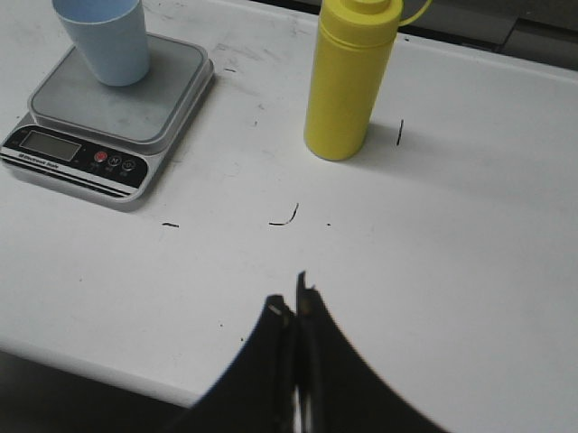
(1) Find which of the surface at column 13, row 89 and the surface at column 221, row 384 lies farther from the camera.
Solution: surface at column 13, row 89
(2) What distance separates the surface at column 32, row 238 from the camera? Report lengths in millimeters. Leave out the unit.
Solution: 398
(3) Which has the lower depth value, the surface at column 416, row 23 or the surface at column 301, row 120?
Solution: surface at column 301, row 120
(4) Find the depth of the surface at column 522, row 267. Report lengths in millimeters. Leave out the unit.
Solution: 408
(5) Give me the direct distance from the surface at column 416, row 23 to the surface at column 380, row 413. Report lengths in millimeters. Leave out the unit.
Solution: 585
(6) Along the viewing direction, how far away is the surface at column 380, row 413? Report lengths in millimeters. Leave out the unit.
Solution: 64
